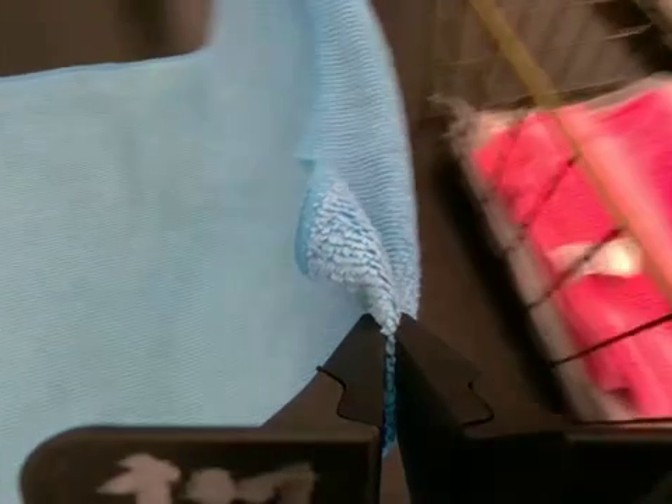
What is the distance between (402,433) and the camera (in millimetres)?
87

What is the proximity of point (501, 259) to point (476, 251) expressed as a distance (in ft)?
0.051

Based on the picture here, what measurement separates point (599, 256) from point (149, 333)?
22.5cm

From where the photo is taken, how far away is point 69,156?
26.5 cm

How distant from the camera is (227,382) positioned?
219 mm

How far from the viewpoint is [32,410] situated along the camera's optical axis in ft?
0.678

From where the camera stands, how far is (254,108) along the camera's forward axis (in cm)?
28.3

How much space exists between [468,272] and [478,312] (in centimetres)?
2.4

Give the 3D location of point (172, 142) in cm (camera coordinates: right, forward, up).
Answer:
(-9.8, 27.3, 6.6)

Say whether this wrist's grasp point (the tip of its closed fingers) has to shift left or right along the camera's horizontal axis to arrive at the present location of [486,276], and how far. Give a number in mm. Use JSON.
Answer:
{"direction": "right", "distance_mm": 74}

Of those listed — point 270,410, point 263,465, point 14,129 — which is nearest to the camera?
point 263,465

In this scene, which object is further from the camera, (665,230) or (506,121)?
(506,121)

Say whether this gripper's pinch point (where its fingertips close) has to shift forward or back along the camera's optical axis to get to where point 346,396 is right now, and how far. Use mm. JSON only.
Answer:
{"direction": "back", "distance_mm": 44}

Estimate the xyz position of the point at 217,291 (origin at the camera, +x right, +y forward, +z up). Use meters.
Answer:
(-0.062, 0.238, -0.021)

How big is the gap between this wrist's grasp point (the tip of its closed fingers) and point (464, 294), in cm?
15.6

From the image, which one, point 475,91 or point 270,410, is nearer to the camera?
point 270,410

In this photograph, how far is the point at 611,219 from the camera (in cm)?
22.5

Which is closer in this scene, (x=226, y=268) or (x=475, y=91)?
(x=226, y=268)

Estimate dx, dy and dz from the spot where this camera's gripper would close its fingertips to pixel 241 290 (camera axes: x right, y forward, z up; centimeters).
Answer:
(-6.1, 13.0, -0.1)

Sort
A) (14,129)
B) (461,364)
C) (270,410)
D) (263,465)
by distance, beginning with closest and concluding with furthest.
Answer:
(263,465), (461,364), (270,410), (14,129)

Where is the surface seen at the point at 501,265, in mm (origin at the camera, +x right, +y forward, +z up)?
(94, 257, -8)

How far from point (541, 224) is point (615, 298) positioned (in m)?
0.050

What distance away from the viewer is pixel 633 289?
0.216 meters

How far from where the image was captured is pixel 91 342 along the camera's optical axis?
0.222 m

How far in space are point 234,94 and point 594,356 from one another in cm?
25.3

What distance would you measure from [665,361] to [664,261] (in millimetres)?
48

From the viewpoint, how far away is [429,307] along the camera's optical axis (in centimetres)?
24.8
